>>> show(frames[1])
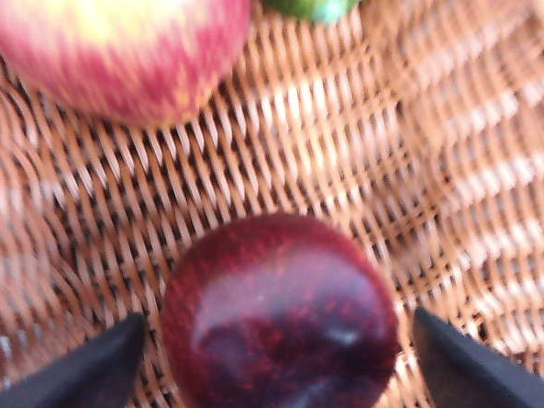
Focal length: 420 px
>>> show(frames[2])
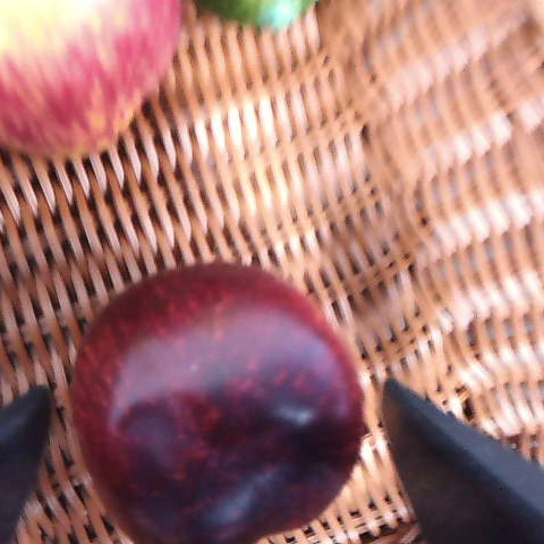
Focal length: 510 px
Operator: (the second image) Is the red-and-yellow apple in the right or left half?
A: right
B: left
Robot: B: left
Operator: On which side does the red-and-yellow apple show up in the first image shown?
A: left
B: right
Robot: A: left
